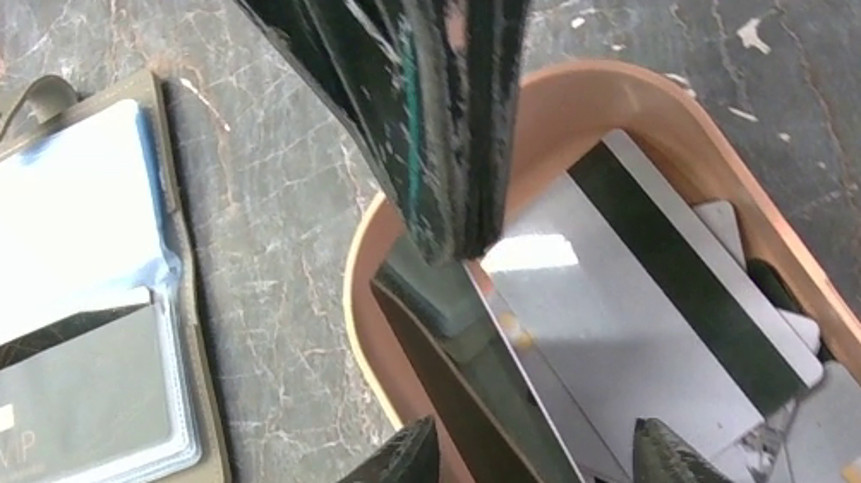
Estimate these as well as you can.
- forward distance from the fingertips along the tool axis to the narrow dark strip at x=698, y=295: 48 mm
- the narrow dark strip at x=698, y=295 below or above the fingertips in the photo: Above
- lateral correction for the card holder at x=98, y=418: Left
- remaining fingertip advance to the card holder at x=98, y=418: 58 mm
